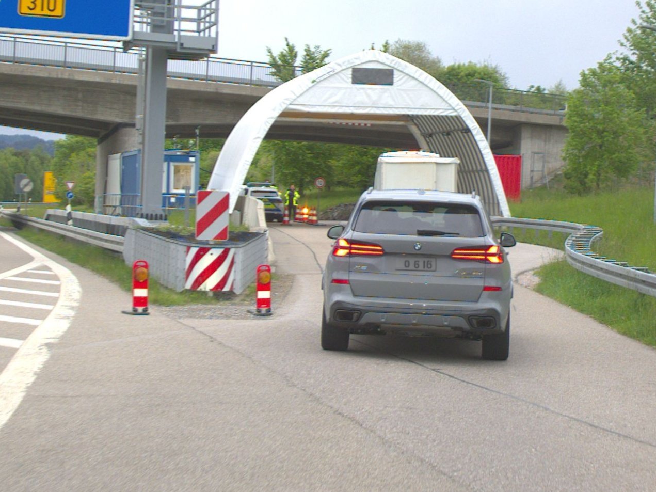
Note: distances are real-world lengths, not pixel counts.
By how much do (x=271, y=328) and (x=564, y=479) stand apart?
38.5ft

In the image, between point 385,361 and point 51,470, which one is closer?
point 51,470

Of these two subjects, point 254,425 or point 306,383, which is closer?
point 254,425

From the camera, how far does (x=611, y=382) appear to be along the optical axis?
1690 cm

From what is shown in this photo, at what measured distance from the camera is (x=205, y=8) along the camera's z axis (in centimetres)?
4092

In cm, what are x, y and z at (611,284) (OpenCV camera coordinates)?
(467, 63, 2916)

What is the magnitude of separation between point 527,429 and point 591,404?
2308mm

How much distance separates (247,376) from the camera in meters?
15.5

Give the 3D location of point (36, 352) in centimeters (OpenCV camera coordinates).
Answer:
(-285, 104, 1727)

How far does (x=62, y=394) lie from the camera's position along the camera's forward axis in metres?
13.7

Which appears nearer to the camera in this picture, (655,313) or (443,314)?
(443,314)

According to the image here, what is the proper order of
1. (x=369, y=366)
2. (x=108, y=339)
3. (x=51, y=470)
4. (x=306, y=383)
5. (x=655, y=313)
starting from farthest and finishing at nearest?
(x=655, y=313), (x=108, y=339), (x=369, y=366), (x=306, y=383), (x=51, y=470)

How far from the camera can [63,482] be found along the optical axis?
9.51m

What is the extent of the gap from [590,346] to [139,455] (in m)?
11.1

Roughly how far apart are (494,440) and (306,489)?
111 inches

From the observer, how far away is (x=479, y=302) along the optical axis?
1748 centimetres

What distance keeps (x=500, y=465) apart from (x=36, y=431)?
3.09 m

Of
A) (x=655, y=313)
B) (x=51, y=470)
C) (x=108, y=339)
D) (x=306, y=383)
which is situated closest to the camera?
(x=51, y=470)

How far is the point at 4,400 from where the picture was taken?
13.3 meters

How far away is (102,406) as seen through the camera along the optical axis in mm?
13037

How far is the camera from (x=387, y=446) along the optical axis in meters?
11.2

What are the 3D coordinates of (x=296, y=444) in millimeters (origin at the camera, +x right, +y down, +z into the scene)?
(-199, 1249, 11238)

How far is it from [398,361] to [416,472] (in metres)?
8.25
